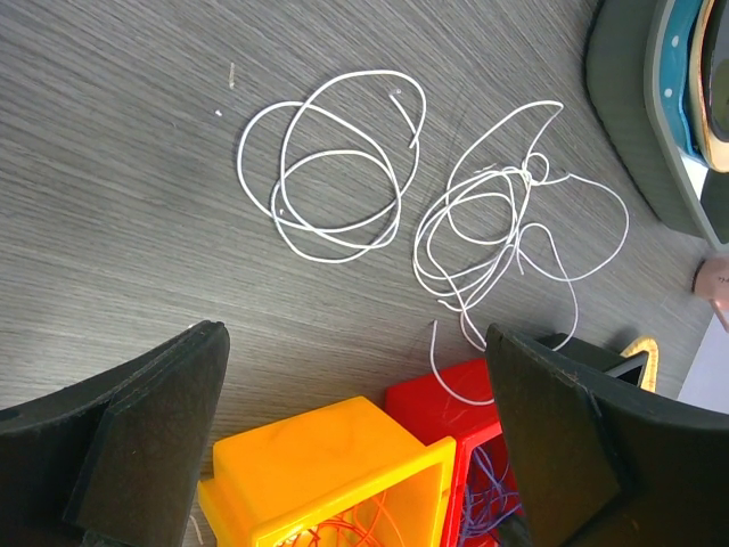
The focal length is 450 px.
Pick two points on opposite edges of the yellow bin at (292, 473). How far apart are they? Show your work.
Physical size ≈ 12.6 cm
Edges: (214, 471), (451, 471)
Apparent size = 451 - 214 = 237 px
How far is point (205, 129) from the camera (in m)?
0.199
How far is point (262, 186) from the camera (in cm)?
22.2
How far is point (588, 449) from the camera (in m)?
0.083
